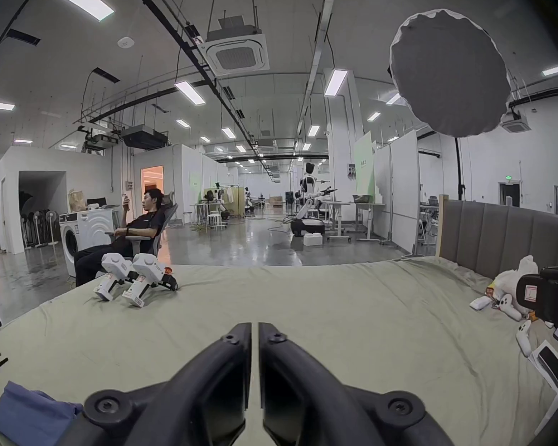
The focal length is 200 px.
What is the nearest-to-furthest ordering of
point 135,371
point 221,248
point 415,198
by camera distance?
point 135,371
point 415,198
point 221,248

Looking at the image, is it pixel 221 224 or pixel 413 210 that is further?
pixel 221 224

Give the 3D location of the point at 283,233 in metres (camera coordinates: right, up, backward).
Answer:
(0.108, -0.243, -4.613)

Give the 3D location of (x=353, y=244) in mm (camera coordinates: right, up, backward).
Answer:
(1355, -370, -3513)

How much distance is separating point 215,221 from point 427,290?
564.4cm

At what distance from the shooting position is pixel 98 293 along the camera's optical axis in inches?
21.15

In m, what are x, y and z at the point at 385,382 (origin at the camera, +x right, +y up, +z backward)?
(0.227, -0.309, -0.287)

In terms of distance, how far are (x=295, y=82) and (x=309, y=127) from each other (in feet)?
6.151

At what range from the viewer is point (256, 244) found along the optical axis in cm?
379.0

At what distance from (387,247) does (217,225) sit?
170.01 inches

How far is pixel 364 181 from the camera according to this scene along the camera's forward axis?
12.970 ft

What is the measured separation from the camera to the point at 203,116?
21.480 ft

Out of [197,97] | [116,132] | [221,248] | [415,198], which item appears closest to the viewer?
[415,198]

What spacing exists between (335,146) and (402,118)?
3.520 metres

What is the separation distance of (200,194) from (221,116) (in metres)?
3.008

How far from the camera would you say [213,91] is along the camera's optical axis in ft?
13.479

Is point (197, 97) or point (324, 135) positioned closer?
point (197, 97)

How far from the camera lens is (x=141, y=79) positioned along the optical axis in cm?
383.7

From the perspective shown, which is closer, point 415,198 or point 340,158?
point 415,198

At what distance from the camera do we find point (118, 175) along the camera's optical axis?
5.591 meters

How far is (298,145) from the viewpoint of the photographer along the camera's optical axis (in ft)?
24.041

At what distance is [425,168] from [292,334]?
30.455ft

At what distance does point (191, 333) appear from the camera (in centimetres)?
45.3
